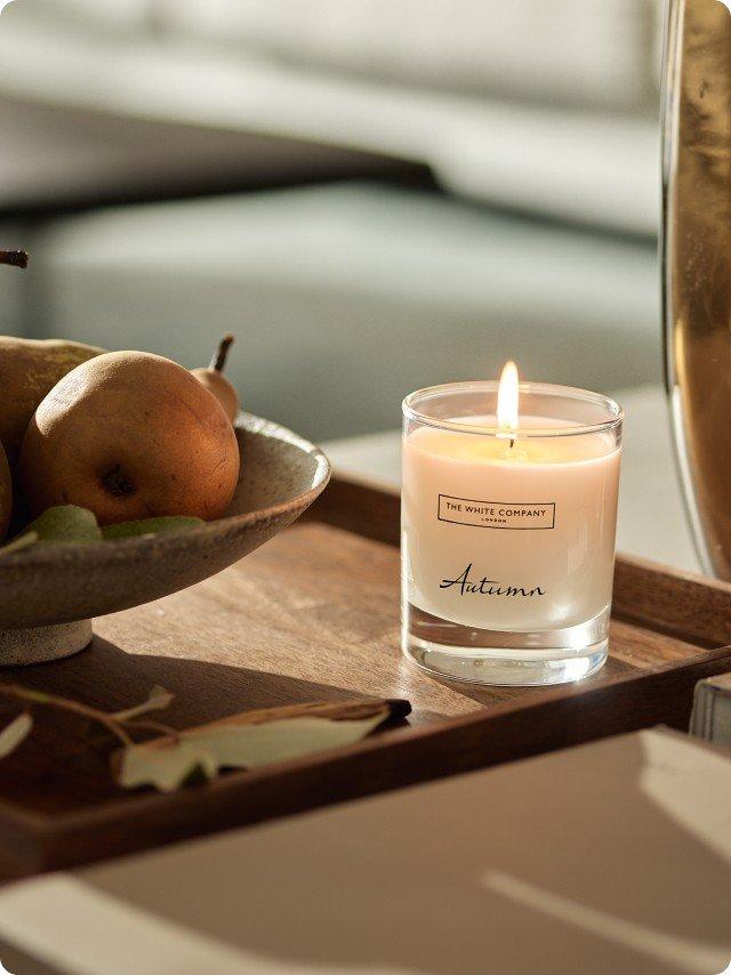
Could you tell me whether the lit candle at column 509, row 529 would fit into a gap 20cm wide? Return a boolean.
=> true
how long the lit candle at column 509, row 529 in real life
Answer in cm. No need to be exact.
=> roughly 11cm
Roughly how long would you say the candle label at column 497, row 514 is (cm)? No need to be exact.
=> roughly 4cm
